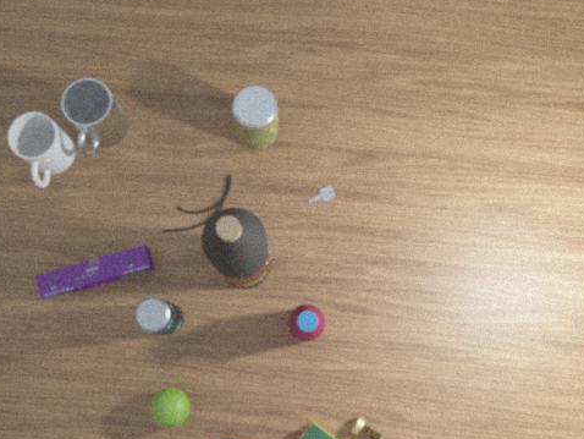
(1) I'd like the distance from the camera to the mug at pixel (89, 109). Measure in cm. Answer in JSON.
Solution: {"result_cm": 106.9}
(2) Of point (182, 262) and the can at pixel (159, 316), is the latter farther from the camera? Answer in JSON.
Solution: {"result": false}
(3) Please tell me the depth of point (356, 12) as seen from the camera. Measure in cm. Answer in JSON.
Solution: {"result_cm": 112.6}
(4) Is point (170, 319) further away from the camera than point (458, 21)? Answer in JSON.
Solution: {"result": false}
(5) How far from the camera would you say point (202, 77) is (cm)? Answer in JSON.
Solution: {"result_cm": 109.5}
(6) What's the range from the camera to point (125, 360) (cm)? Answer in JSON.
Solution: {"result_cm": 98.5}
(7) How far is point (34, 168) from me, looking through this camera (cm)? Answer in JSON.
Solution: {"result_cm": 97.6}
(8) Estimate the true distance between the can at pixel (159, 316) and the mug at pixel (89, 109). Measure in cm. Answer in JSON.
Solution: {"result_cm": 42.9}
